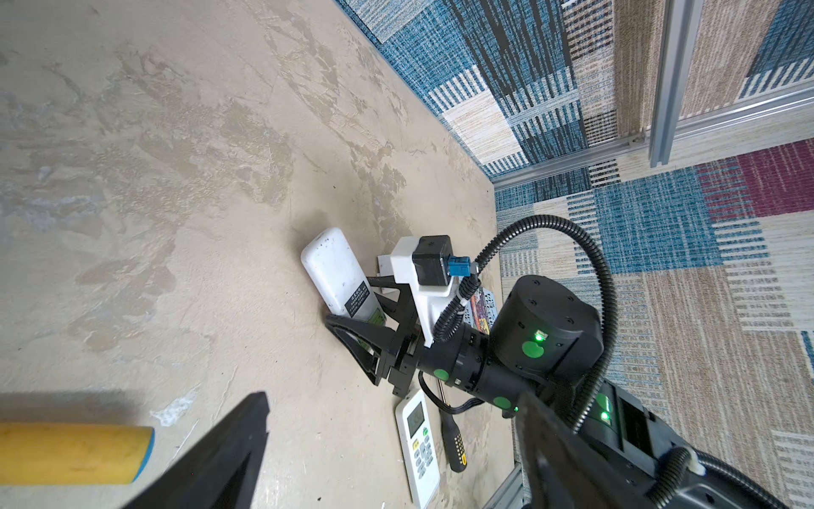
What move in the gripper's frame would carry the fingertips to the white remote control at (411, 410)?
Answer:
Right: 30 millimeters, down: 263 millimeters, forward: 184 millimeters
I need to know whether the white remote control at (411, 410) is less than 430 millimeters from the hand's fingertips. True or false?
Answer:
True
